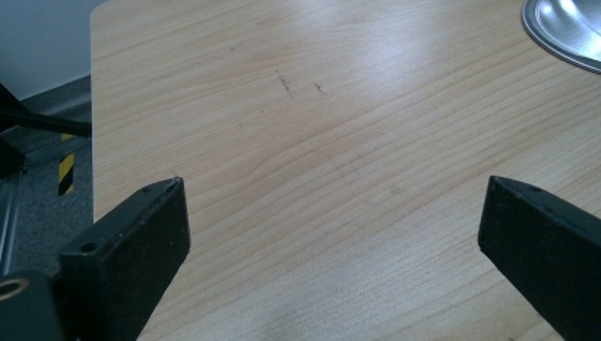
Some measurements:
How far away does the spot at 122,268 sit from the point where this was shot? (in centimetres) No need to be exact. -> 7 centimetres
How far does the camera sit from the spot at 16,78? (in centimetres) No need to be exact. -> 121 centimetres
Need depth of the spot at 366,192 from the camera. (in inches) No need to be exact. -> 7 inches
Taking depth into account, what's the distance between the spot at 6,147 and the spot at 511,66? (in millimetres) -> 1476 millimetres
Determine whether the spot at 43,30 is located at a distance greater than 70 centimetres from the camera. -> Yes
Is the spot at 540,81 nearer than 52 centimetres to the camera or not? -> Yes
